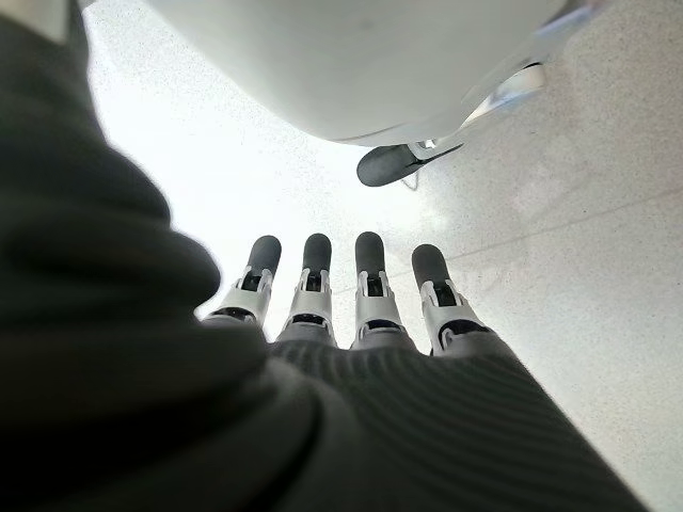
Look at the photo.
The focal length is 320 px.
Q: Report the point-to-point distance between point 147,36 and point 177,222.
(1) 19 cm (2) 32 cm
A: 2
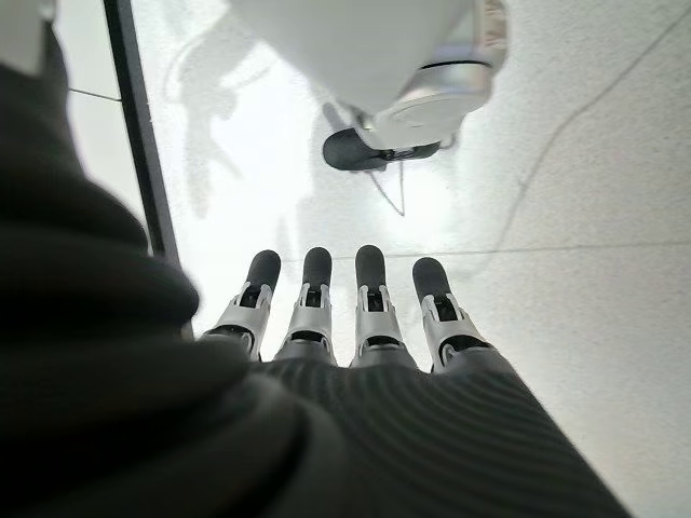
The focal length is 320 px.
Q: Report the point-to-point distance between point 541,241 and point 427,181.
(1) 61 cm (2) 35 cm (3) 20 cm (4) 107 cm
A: 3
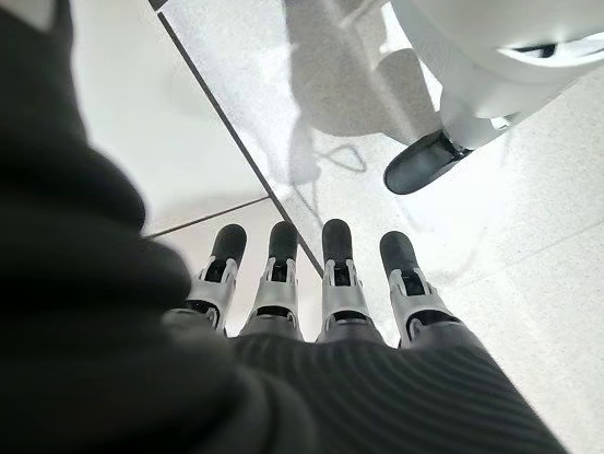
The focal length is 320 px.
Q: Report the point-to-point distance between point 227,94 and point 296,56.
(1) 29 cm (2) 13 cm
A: 2
